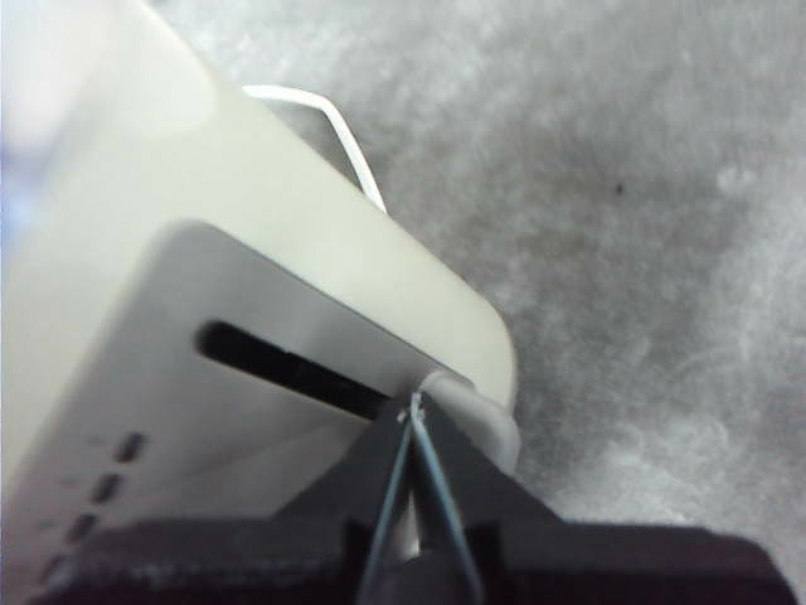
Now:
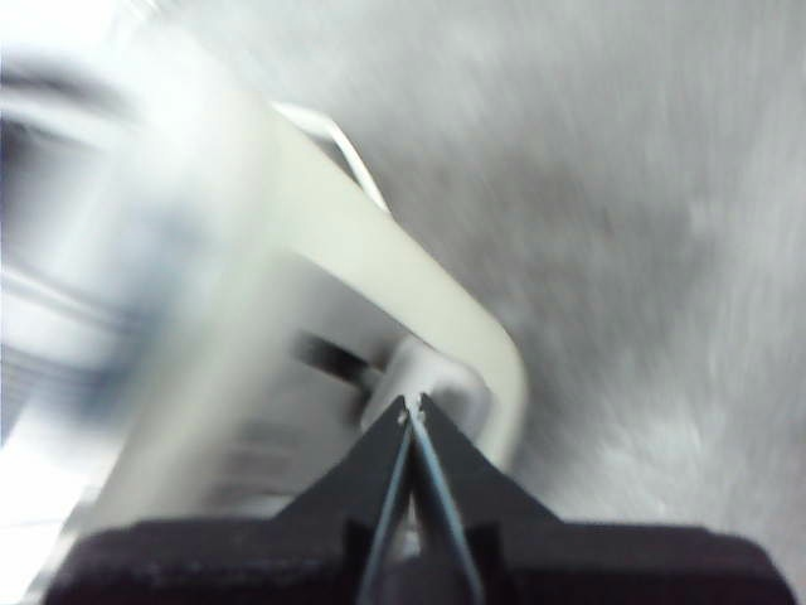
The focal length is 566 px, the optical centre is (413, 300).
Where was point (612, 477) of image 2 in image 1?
[623, 483]
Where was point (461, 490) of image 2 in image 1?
on the gripper
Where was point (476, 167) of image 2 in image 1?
[478, 143]
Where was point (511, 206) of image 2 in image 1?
[515, 182]
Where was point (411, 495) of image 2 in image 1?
on the gripper
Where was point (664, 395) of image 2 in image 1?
[686, 388]
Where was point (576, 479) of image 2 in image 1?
[580, 485]
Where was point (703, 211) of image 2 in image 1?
[732, 182]
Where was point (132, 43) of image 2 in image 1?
out of view
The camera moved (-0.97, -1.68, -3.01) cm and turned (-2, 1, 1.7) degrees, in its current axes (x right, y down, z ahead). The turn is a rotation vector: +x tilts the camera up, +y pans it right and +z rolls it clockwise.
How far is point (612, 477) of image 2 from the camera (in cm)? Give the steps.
Match in image 1: (623, 483)
Lens distortion: small
Without the rotation = (623, 483) rotated by (2, -1, -1.7) degrees = (615, 454)
Disparity in y = 454 − 477 = -23 px
Pixels from centre = 454 − 300 = 154 px
Depth = (focal length × move down − pixels from centre × move ahead) ÷ disparity = (566 × (-1.68) − 154 × (-3.01)) ÷ (-23) = (-950.88 − (-463.54)) ÷ (-23) = -487.34 ÷ (-23) = 21.2 cm
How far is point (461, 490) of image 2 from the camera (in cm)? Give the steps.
Match in image 1: it moves with the camera, so can't triangulate
Depth by eye ≈ 8.7 cm
